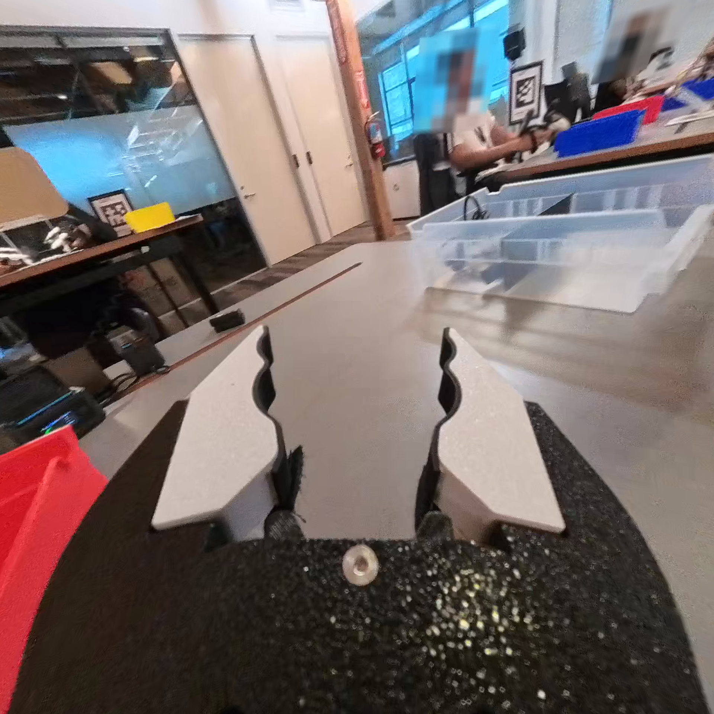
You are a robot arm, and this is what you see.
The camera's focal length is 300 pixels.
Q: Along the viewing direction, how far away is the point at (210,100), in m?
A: I'd say 3.330 m.
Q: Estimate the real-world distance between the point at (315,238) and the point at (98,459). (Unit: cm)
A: approx 479.8 cm
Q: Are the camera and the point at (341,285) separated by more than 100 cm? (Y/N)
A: N
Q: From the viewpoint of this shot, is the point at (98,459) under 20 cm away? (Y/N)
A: N
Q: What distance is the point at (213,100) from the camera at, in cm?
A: 335.8 cm or so.
